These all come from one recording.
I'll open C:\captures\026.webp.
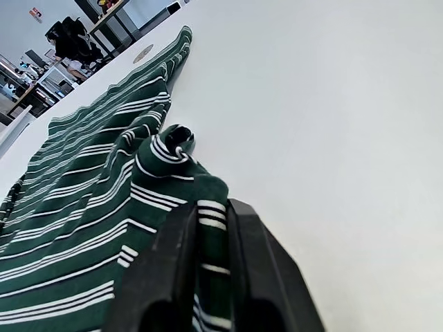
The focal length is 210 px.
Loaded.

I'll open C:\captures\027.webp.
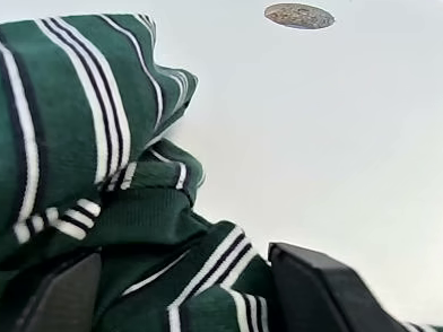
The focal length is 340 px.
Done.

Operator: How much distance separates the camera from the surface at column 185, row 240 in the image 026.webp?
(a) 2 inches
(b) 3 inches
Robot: b
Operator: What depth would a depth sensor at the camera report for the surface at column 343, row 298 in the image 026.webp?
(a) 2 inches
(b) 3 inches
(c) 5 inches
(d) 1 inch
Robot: b
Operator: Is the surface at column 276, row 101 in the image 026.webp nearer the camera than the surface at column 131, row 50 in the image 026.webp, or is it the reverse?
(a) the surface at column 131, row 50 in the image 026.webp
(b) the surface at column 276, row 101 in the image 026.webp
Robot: b
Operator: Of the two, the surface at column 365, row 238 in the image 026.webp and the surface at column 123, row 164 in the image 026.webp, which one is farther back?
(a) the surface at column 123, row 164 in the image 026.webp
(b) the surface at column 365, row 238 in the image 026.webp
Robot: a
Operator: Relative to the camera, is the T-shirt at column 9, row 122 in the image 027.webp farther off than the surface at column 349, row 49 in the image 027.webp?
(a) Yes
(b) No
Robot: b
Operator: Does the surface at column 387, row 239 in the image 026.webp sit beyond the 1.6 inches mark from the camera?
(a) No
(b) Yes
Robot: b
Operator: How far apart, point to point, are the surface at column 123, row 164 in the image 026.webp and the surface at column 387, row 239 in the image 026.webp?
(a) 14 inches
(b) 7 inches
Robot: b
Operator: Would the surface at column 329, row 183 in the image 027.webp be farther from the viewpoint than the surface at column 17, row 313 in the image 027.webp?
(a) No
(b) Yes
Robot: b
